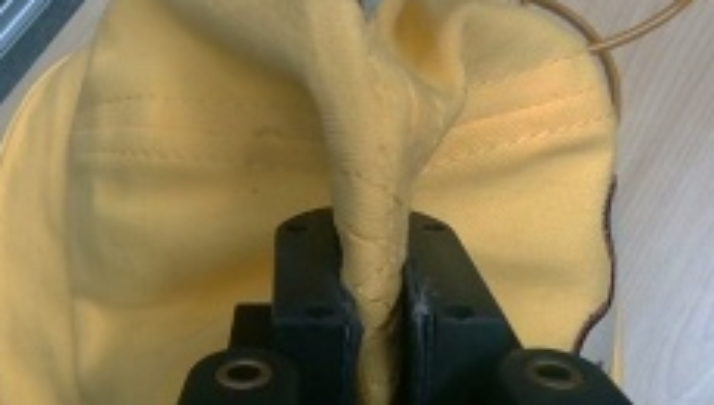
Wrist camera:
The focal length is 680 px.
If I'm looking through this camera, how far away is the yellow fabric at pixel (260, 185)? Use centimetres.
14.9 centimeters

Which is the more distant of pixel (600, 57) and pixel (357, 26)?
Pixel (600, 57)

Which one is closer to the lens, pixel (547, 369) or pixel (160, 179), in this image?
Pixel (547, 369)

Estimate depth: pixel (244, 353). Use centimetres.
7.6 centimeters

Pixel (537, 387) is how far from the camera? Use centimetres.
7.1 centimeters

